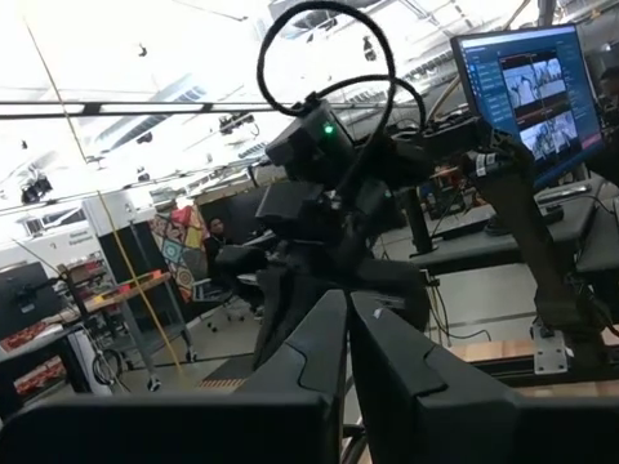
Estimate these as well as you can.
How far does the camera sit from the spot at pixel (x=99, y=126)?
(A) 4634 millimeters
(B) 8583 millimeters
(A)
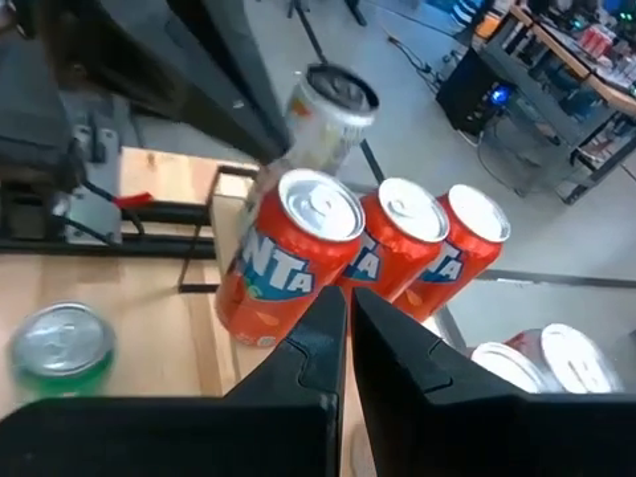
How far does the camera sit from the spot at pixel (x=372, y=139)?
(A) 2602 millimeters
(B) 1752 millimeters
(A)
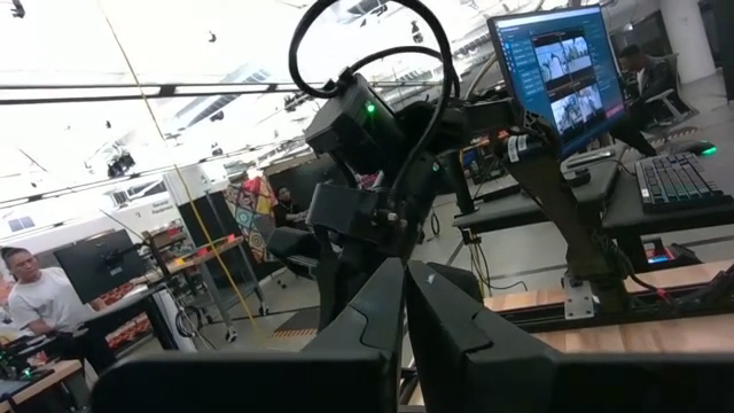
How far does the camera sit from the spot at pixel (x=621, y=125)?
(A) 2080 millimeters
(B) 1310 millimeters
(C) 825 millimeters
(B)
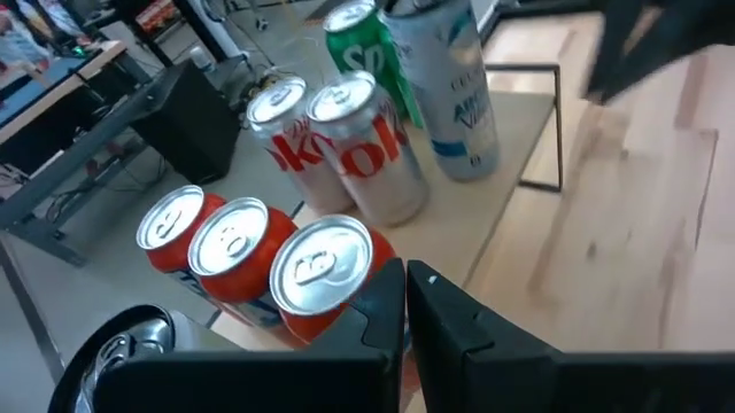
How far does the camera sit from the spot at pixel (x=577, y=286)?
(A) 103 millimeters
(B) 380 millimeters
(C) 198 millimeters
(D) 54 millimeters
(B)
